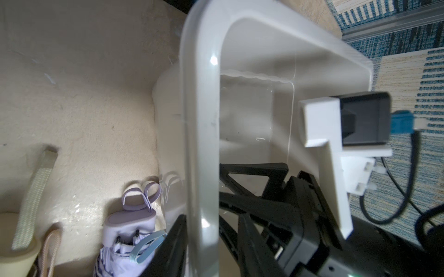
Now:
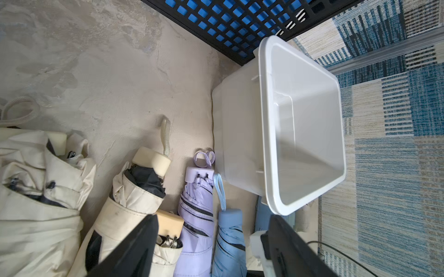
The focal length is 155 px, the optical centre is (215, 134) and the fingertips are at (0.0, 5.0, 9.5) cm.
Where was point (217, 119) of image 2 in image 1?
[160, 136]
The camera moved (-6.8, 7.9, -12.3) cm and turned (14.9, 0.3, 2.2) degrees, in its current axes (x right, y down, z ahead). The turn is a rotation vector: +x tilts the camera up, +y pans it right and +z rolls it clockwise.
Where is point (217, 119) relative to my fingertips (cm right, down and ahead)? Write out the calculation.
Match in image 1: (160, 136)
Lens distortion: small
With the camera's turn undone = (160, 136) rotated by (-14.9, -0.3, -2.2) degrees = (158, 180)
Shift in y = 180 - 119 = 61 px
Pixels from centre = 180 - 134 = 46 px
Depth = (focal length * move down - pixels from centre * move ahead) / shift = (155 * 7.9 - 46 * (-12.3)) / 61 = (1224.5 - (-565.8)) / 61 = 1790.3 / 61 = 29.3 cm
Right of the camera = (x - centre x) * depth / focal length = (217 - 215) * 29.3 / 155 = 0.4 cm
Down from the camera = (y - centre y) * depth / focal length = (119 - 134) * 29.3 / 155 = -2.8 cm
Offset = (right, down, depth) - fingertips = (0.4, -2.8, 29.3) - (0.0, 5.0, 9.5) = (0.4, -7.8, 19.8) cm
Between the fingers? no
